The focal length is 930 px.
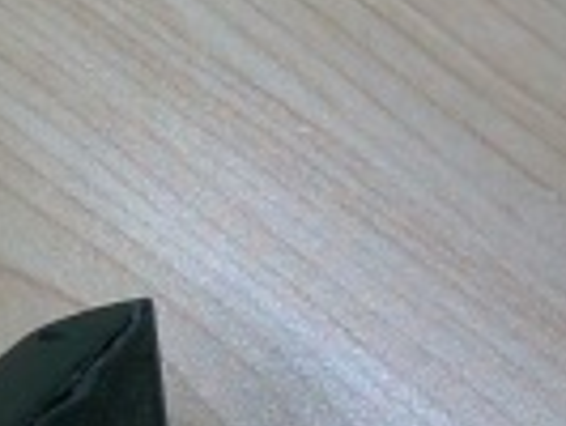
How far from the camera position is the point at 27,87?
0.458 ft

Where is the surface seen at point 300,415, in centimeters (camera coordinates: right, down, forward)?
(0.2, 2.3, 10.5)

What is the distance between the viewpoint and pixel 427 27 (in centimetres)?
13.3

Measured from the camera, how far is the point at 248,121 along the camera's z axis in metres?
0.13

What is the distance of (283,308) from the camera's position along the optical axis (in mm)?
113

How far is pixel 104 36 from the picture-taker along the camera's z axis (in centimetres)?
14.3

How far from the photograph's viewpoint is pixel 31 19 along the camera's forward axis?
147 mm

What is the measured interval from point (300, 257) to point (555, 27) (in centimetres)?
5.0

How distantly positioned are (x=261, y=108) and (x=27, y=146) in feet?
0.10

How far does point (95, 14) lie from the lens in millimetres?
145

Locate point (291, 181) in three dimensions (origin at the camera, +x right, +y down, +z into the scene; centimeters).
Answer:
(0.2, -0.4, 12.3)

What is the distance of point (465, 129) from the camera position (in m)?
0.12

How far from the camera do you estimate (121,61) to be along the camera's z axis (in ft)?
0.46

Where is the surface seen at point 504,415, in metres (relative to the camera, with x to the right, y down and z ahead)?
(0.025, 0.023, 0.100)

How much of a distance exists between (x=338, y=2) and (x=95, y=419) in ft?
0.26

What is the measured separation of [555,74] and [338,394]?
0.178 feet

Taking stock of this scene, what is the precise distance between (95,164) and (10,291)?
0.02 metres
